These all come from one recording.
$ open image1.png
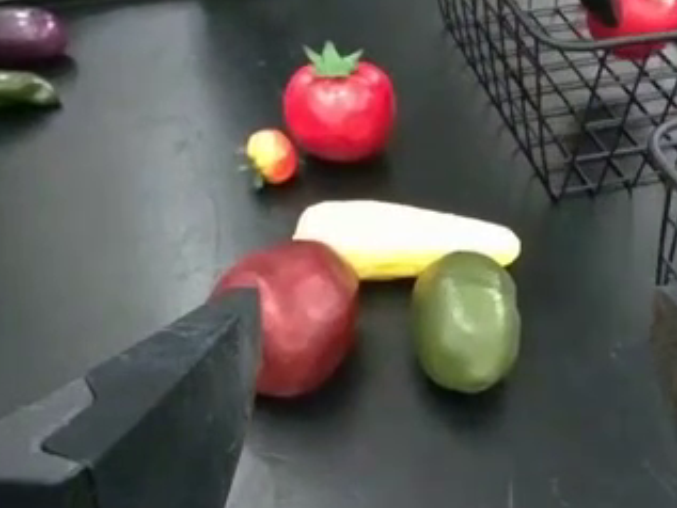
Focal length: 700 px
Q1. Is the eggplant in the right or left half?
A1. Left

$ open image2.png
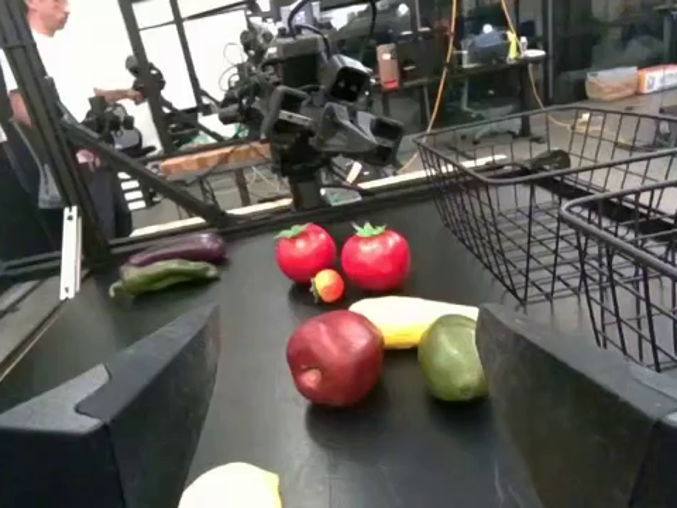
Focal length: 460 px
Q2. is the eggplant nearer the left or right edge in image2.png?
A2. Left

